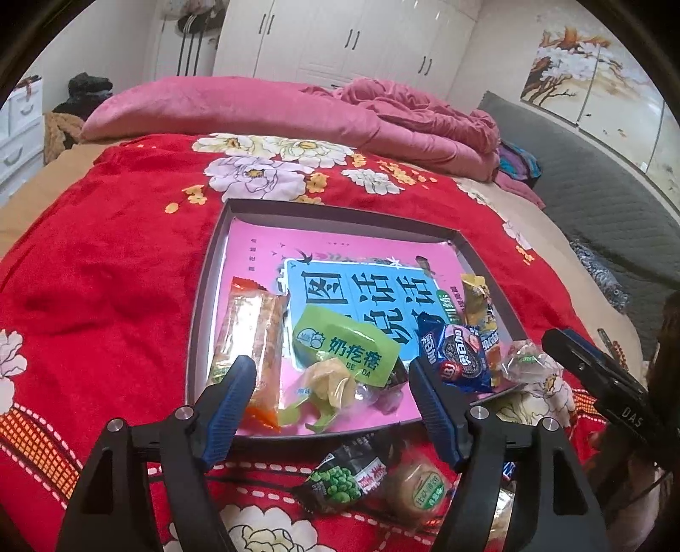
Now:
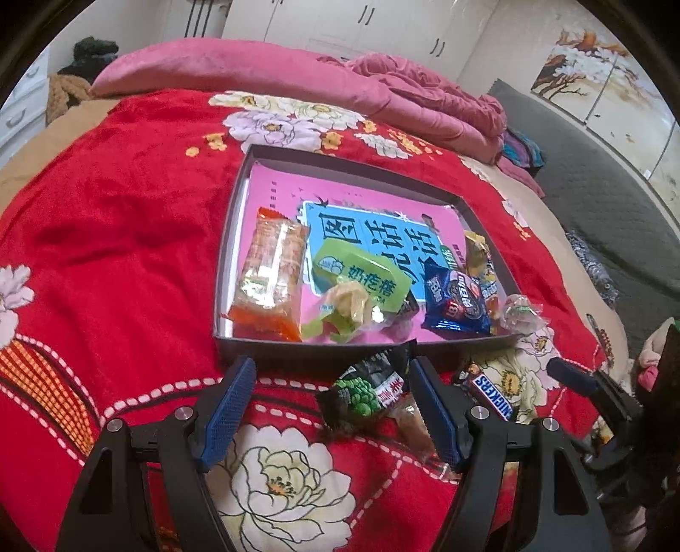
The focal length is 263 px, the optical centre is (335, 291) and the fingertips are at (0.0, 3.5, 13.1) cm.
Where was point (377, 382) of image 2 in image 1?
[358, 468]
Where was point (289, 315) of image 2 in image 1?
[262, 404]
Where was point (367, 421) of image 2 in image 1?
[348, 505]
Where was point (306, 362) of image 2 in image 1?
[285, 447]
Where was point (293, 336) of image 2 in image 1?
[270, 423]
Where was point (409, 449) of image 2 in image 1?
[398, 520]
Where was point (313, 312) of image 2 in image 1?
[291, 394]
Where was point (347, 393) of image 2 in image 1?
[322, 486]
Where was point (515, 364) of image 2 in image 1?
[520, 413]
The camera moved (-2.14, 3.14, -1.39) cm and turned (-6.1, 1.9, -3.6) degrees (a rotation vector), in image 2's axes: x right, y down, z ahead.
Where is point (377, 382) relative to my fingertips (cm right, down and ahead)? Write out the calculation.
Same point in image 1: (358, 468)
Lens distortion: too large to triangulate
Depth: about 14.4 cm
Right of the camera: about 2.5 cm
Down from the camera: about 5.2 cm
From the fingertips = (right, down, depth) - fingertips = (2.5, 5.2, 14.4) - (0.0, 3.5, 13.1) = (2.5, 1.7, 1.3) cm
If I closed now, would that point be between the fingertips? no
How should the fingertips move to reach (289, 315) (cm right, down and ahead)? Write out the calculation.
Same point in image 1: (262, 404)
Lens distortion: too large to triangulate
Depth: about 15.2 cm
Right of the camera = (x - centre x) * depth / focal length = (289 - 335) * 15.2 / 263 = -2.7 cm
Down from the camera = (y - centre y) * depth / focal length = (315 - 291) * 15.2 / 263 = 1.4 cm
From the fingertips = (right, down, depth) - fingertips = (-2.7, 1.4, 15.2) - (0.0, 3.5, 13.1) = (-2.7, -2.1, 2.1) cm
If I closed now, would that point be between the fingertips? no
